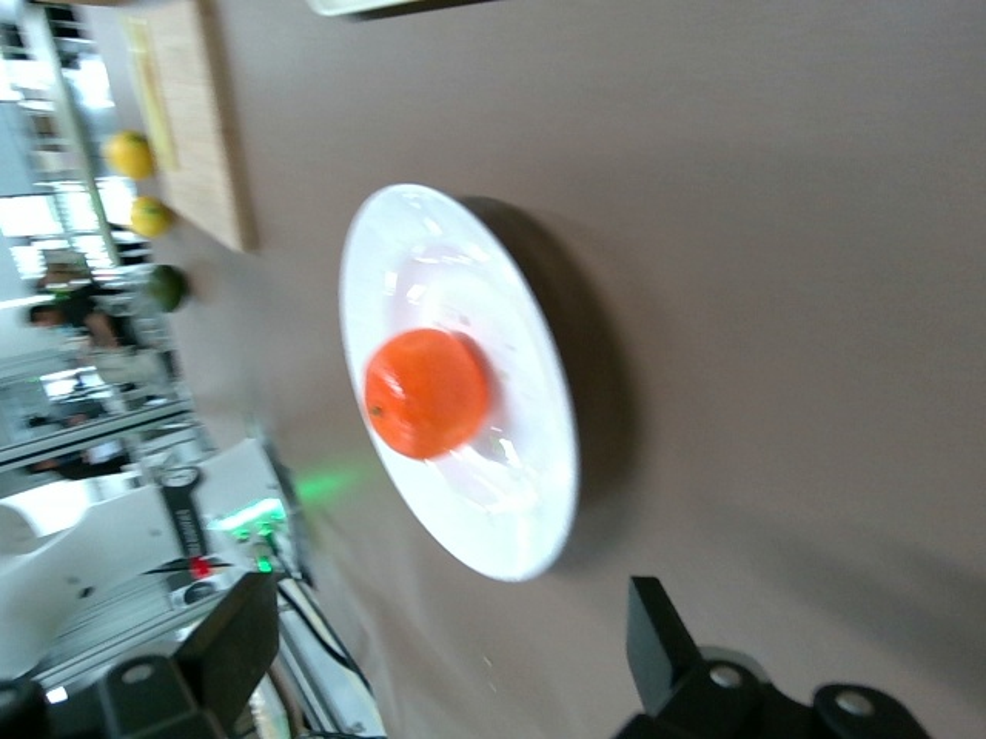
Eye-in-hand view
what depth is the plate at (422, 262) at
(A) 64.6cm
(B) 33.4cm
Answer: (B)
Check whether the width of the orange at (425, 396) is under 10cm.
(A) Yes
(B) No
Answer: (A)
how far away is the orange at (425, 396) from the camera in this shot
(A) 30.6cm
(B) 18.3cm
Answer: (A)
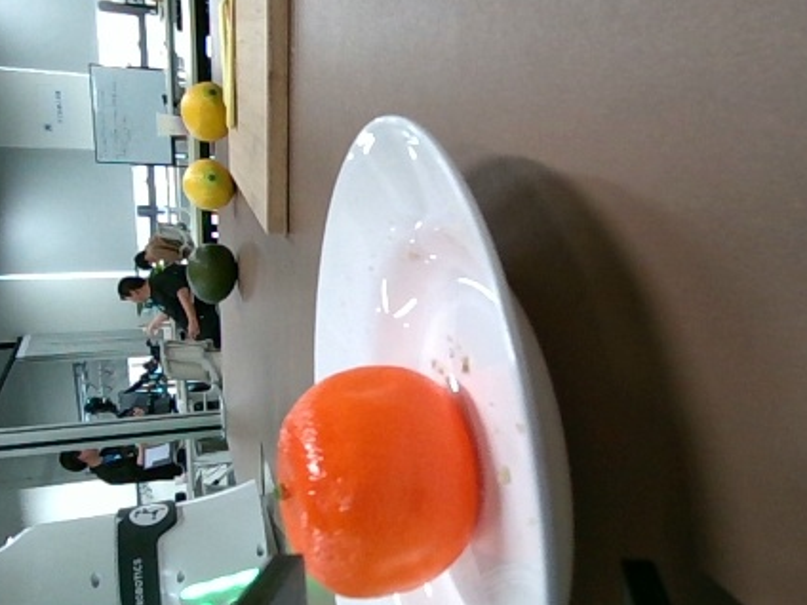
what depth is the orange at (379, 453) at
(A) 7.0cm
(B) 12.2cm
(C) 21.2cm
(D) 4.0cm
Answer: (C)
